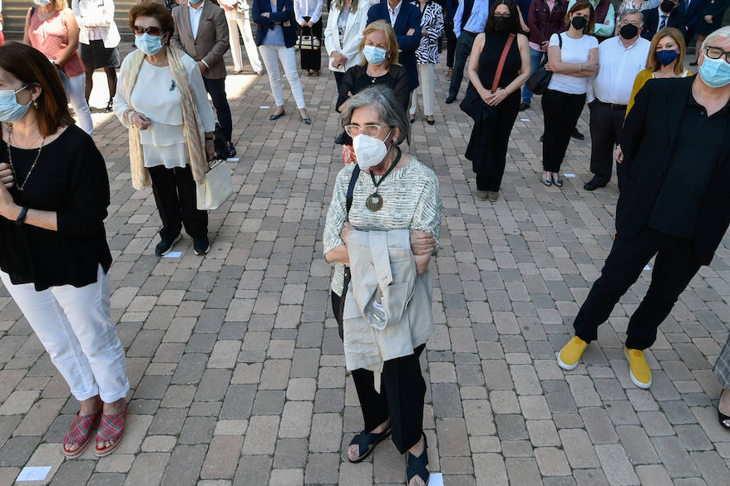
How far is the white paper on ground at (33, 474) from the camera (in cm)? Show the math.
Opposite edges: (18, 474), (49, 473)
Actual span ~ 16.2 cm
Span in pixels = sqrt((49 - 18)**2 + (474 - 473)**2) = 31 px
Focal length ~ 530 px
Depth = focal length * actual span / span in pixels = 530 * 16.2 / 31 = 277.0 cm
